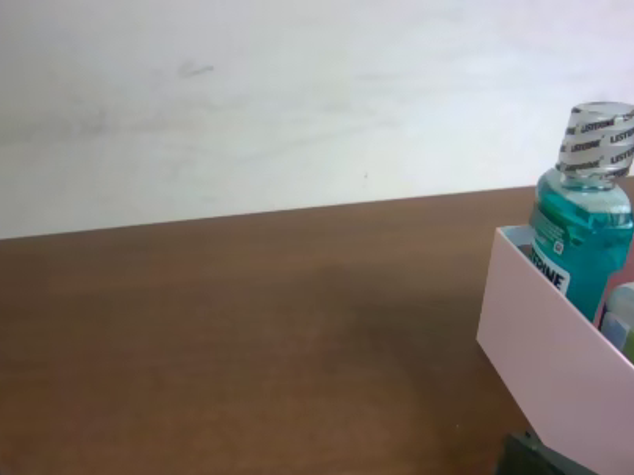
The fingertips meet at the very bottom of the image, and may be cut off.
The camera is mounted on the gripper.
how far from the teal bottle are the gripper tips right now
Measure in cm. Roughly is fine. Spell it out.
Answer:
Twenty-four centimetres
